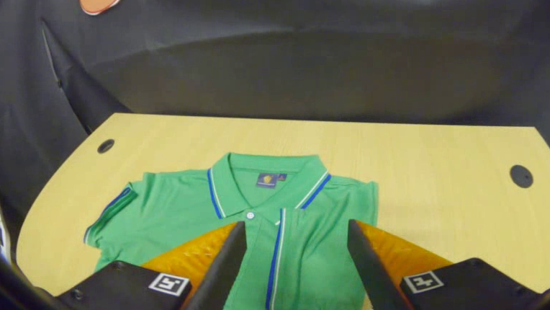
In this photo, of the point at (176, 179) and the green polo shirt seen at (177, 213), the more distant one is the point at (176, 179).
A string stretched from the wooden table seen at (443, 184) to the green polo shirt seen at (177, 213) would measure 15.0 in.
From the camera's viewpoint, the closer of the point at (358, 141) and the wooden table seen at (443, 184) is the wooden table seen at (443, 184).
The distance between the lens and the point at (117, 6) is 11.6 in.
